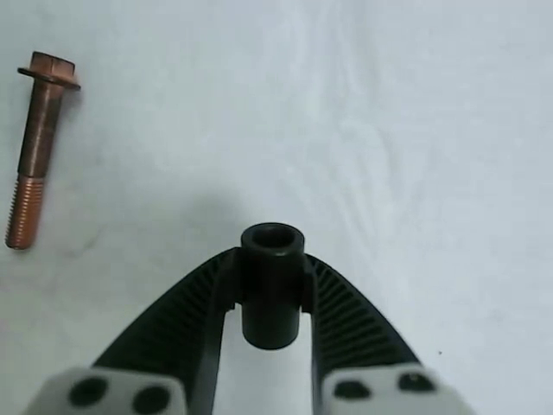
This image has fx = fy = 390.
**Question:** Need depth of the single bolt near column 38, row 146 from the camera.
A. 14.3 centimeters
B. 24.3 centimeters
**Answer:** A.

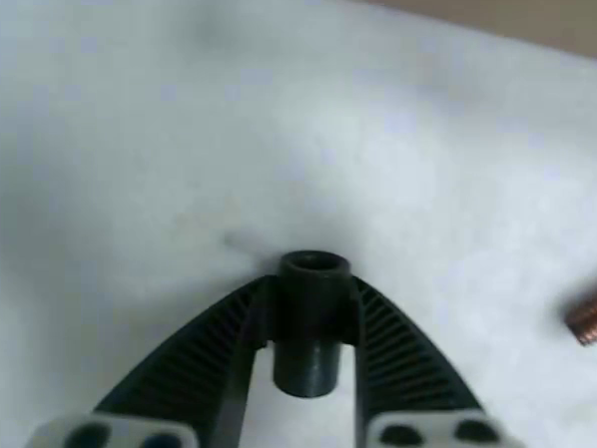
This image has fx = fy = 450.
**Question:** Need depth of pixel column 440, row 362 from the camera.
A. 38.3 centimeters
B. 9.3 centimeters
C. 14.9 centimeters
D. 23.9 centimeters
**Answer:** B.

